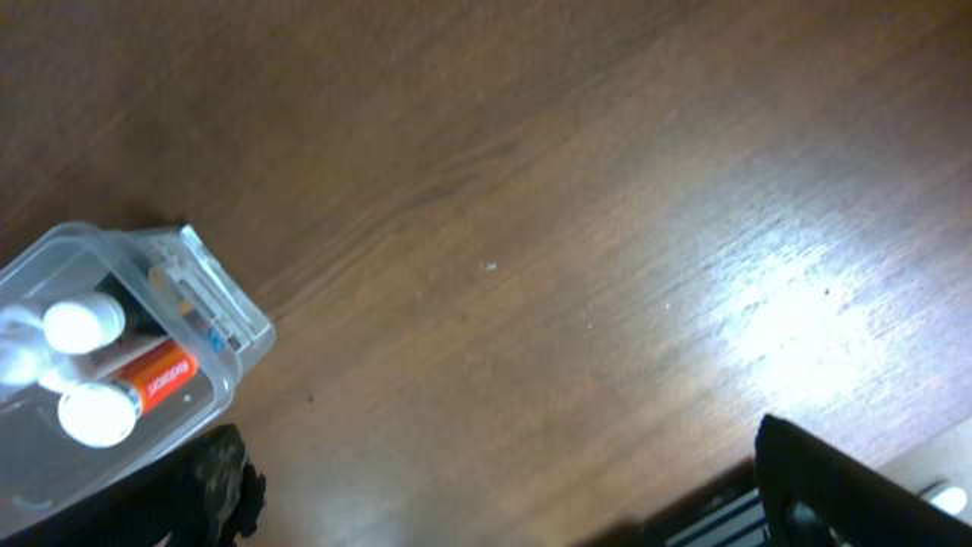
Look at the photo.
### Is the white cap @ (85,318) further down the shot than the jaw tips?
No.

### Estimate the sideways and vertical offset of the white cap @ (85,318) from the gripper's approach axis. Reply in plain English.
Move 20.7 cm to the left and 5.6 cm down.

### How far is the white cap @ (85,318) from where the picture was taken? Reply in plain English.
Roughly 25.3 cm.

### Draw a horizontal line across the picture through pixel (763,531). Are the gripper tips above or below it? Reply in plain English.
In the picture, the gripper tips are above pixel (763,531).

